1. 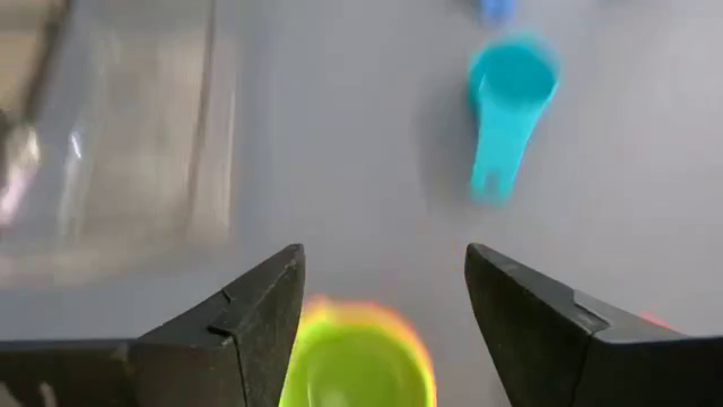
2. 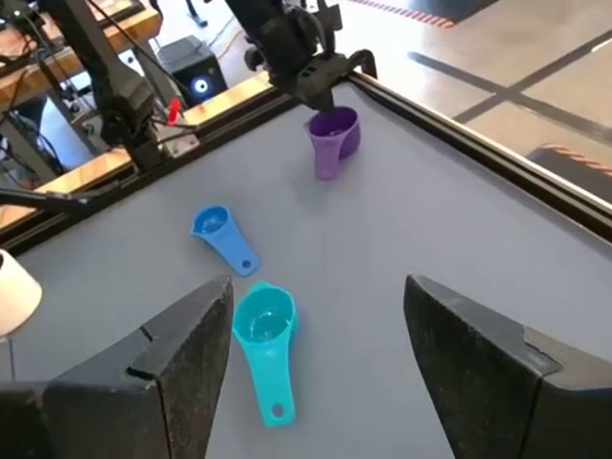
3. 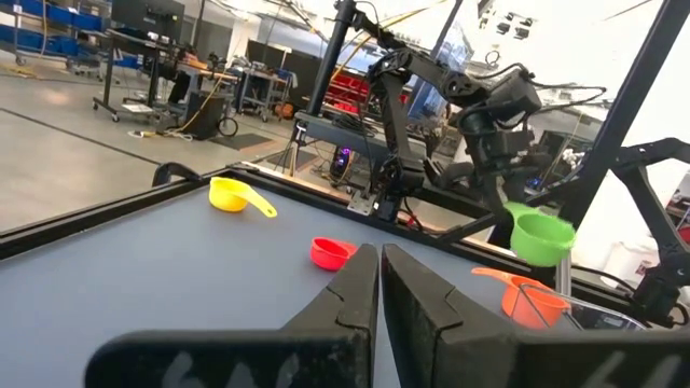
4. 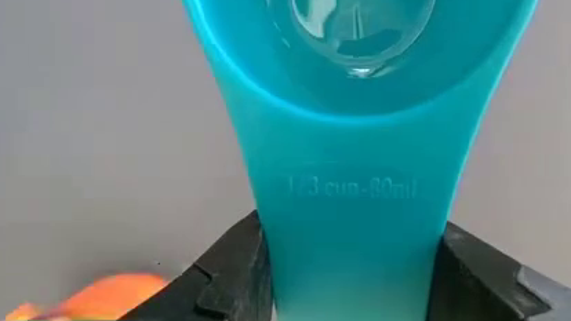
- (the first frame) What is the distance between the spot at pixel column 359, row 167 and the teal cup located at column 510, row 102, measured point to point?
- Looks like 12.4 centimeters.
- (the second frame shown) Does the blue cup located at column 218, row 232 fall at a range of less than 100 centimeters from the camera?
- Yes
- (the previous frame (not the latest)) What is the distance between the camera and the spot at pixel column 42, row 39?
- Around 442.5 centimeters.
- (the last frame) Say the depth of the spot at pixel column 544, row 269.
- That's 21.9 centimeters.
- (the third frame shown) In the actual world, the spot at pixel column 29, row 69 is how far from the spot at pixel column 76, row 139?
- That's roughly 310.2 centimeters.
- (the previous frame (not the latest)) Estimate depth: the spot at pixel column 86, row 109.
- The camera is 432.4 centimeters from the spot at pixel column 86, row 109.
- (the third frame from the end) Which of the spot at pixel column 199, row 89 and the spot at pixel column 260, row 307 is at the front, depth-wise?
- The spot at pixel column 260, row 307, it seems.
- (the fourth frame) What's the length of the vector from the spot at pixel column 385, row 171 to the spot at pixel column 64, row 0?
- ~20.0 centimeters
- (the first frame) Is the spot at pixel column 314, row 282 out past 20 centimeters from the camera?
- Yes
